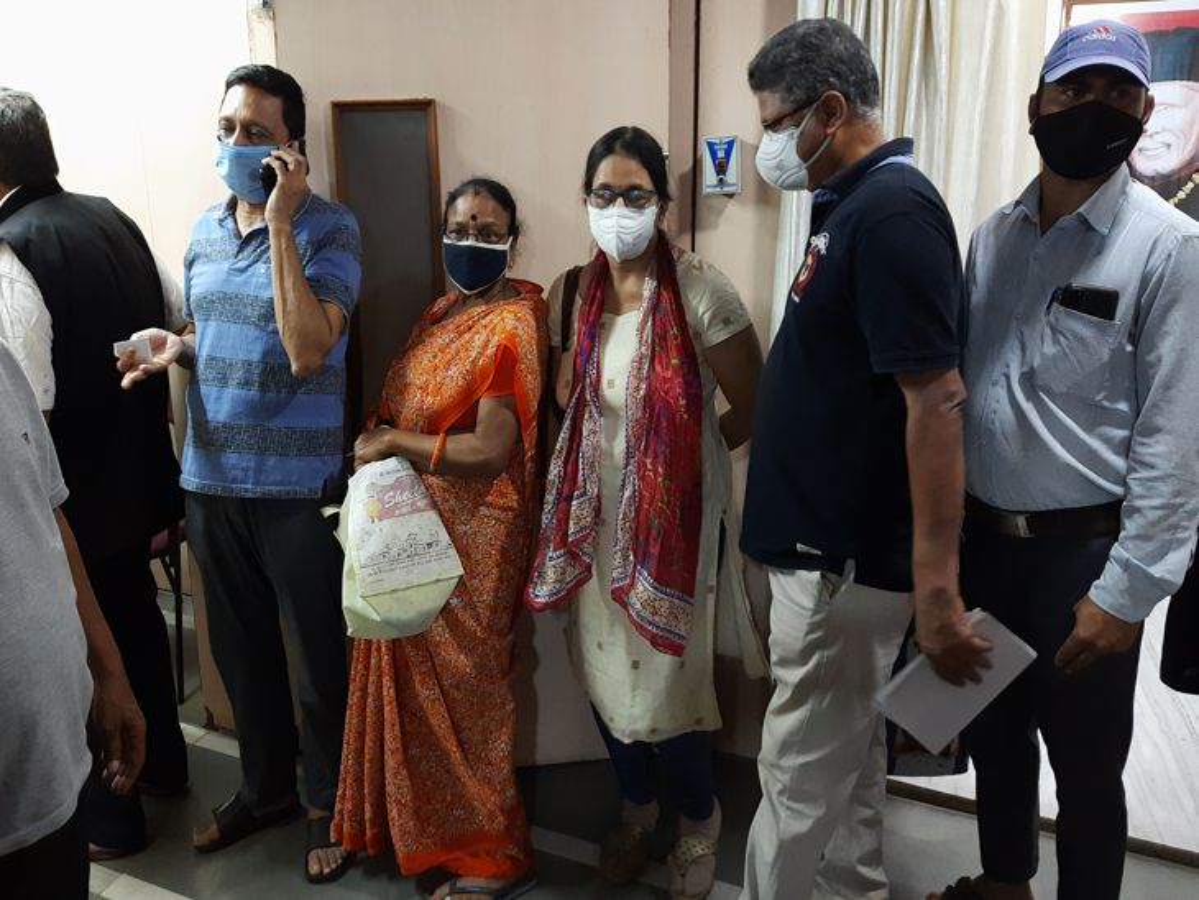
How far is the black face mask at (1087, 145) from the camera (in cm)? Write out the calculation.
Edge pixels: (1030, 132), (1143, 132)
Actual span ≈ 17.0 cm
Apparent span = 1143 - 1030 = 113 px
Focal length ≈ 830 px
Depth = focal length · actual span / apparent span = 830 · 17.0 / 113 = 124.9 cm
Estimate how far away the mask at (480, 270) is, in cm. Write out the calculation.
Edge pixels: (443, 260), (509, 260)
Actual span ≈ 12.5 cm
Apparent span = 509 - 443 = 66 px
Depth = focal length · actual span / apparent span = 830 · 12.5 / 66 = 157.2 cm
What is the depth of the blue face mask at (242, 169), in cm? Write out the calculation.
Edge pixels: (250, 146), (250, 204)
Actual span ≈ 11.6 cm
Apparent span = 204 - 146 = 58 px
Depth = focal length · actual span / apparent span = 830 · 11.6 / 58 = 166.0 cm
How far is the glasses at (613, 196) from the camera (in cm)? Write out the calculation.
Edge pixels: (585, 198), (658, 198)
Actual span ≈ 14.1 cm
Apparent span = 658 - 585 = 73 px
Depth = focal length · actual span / apparent span = 830 · 14.1 / 73 = 160.3 cm
